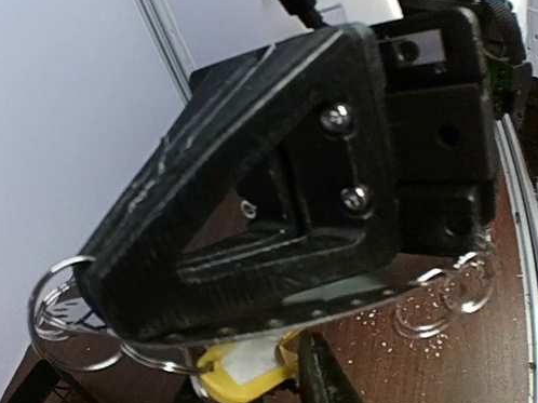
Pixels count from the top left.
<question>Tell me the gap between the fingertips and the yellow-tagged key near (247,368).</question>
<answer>1.4 cm</answer>
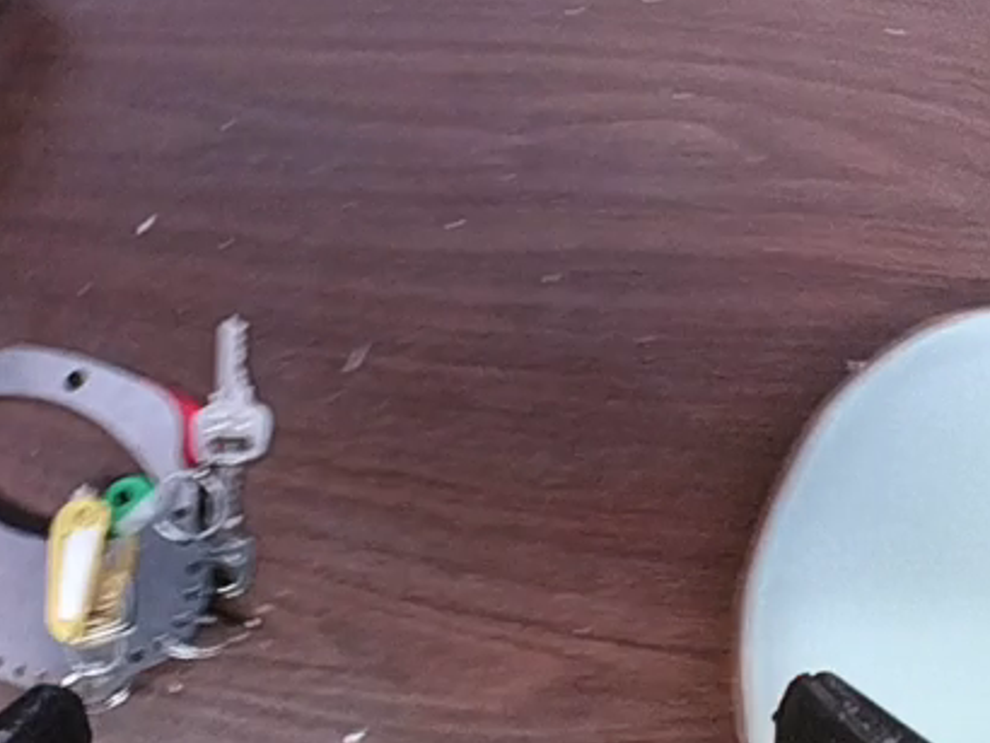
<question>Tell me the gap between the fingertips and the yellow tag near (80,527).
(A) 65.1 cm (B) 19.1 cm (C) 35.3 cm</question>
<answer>B</answer>
